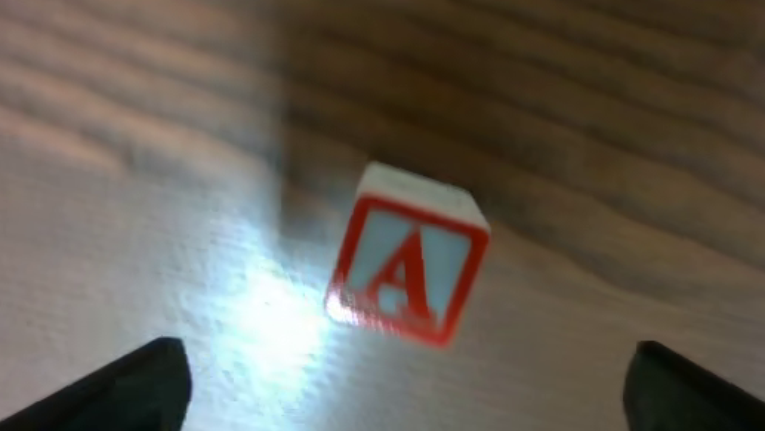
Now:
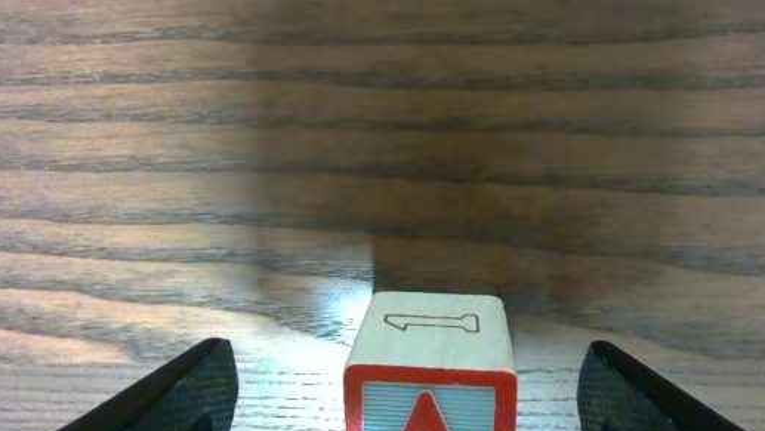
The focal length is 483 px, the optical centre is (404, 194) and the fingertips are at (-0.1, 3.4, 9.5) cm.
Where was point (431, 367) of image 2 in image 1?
[426, 208]
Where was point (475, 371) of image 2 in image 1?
[460, 220]
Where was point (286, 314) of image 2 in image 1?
[288, 169]
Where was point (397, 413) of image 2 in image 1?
[388, 240]
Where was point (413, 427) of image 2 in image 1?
[398, 254]
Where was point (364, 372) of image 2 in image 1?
[373, 201]
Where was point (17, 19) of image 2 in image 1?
out of view
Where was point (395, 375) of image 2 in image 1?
[397, 208]
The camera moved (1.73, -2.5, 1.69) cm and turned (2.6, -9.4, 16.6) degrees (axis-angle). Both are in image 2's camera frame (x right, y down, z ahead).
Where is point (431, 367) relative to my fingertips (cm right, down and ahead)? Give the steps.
Same point in image 1: (426, 208)
Lens distortion: small
With the camera's turn undone = (426, 208) rotated by (-2.6, 9.4, -16.6) degrees = (512, 212)
Shift in y = 212 - 367 = -155 px
Pixels from centre = 212 - 194 = 18 px
Depth = (focal length × move down - pixels from centre × move ahead) / shift = (483 × (-2.5) - 18 × 1.69) / (-155) = (-1207.5 - 30.42) / (-155) = -1237.92 / (-155) = 8.0 cm
Right of the camera = (x - centre x) × depth / focal length = (431 - 404) × 8.0 / 483 = 0.4 cm
Down from the camera = (y - centre y) × depth / focal length = (367 - 194) × 8.0 / 483 = 2.9 cm
Offset = (right, down, depth) - fingertips = (0.4, 2.9, 8.0) - (-0.1, 3.4, 9.5) = (0.5, -0.5, -1.5) cm
Between the fingers? maybe
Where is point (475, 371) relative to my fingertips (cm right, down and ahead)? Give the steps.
Same point in image 1: (460, 220)
Lens distortion: small
With the camera's turn undone = (460, 220) rotated by (-2.6, 9.4, -16.6) degrees = (550, 214)
Shift in y = 214 - 371 = -157 px
Pixels from centre = 214 - 194 = 20 px
Depth = (focal length × move down - pixels from centre × move ahead) / shift = (483 × (-2.5) - 20 × 1.69) / (-157) = (-1207.5 - 33.8) / (-157) = -1241.3 / (-157) = 7.9 cm
Right of the camera = (x - centre x) × depth / focal length = (475 - 404) × 7.9 / 483 = 1.2 cm
Down from the camera = (y - centre y) × depth / focal length = (371 - 194) × 7.9 / 483 = 2.9 cm
Offset = (right, down, depth) - fingertips = (1.2, 2.9, 7.9) - (-0.1, 3.4, 9.5) = (1.3, -0.5, -1.6) cm
Between the fingers? maybe
